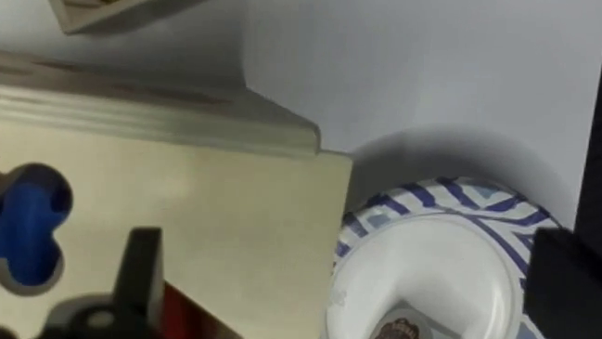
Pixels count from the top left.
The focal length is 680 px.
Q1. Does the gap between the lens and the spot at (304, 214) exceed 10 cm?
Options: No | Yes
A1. Yes

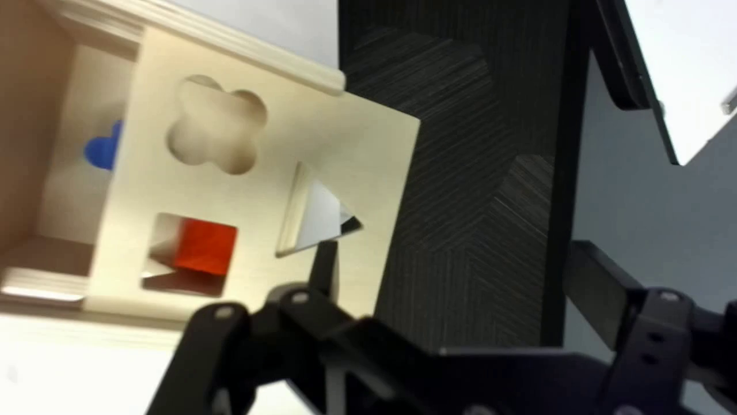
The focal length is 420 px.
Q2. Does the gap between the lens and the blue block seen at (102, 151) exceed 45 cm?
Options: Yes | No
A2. No

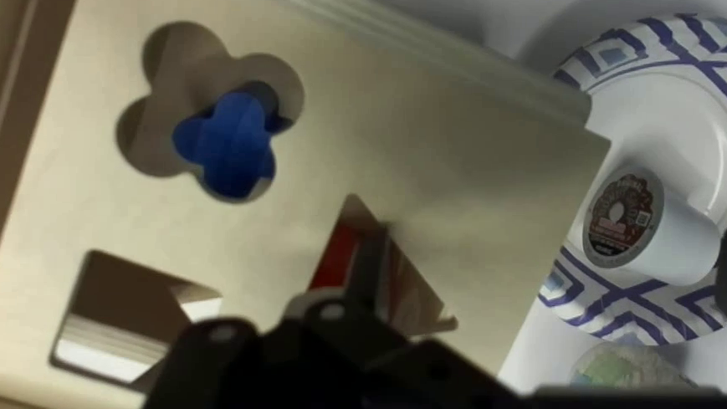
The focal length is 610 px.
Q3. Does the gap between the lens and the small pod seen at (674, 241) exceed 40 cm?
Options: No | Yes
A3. No

